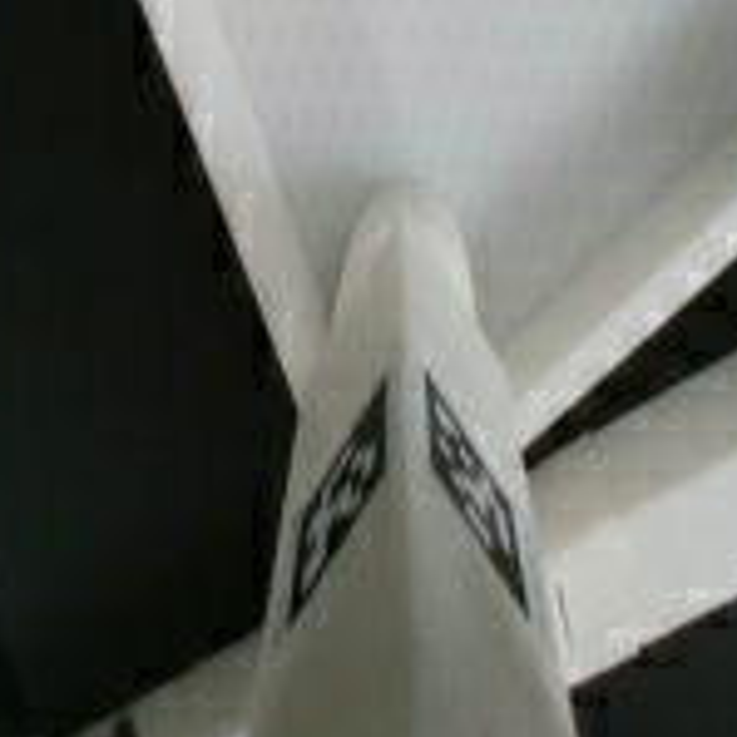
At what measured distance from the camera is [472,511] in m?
0.108

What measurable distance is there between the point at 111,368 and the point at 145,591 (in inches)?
1.49

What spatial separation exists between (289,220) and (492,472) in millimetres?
91

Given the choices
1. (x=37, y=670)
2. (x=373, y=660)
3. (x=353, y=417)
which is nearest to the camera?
(x=373, y=660)

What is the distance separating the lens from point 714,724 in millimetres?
222

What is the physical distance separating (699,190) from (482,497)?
0.332 feet

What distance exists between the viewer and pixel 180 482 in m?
0.219

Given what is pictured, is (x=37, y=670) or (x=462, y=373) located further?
(x=37, y=670)

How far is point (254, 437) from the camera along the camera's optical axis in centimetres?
21.5

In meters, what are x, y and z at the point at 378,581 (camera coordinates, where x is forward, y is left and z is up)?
(0.089, -0.001, -0.014)

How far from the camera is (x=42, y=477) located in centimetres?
22.2

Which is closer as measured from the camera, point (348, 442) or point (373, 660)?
point (373, 660)

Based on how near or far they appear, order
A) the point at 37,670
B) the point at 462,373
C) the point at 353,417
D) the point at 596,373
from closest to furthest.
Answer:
the point at 353,417, the point at 462,373, the point at 596,373, the point at 37,670

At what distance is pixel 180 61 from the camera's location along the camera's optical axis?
0.557 ft

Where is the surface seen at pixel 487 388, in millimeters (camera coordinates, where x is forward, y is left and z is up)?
(140, -21, -2)

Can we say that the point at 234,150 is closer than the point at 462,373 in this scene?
No

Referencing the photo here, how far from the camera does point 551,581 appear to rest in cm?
18.4

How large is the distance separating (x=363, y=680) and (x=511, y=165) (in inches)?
4.99

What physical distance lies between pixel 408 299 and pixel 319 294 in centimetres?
8.2

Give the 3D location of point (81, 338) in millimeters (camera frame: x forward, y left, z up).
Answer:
(213, 76, 4)

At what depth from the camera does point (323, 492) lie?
110mm

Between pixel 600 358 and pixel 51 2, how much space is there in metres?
0.140

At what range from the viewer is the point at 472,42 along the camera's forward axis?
18.8cm
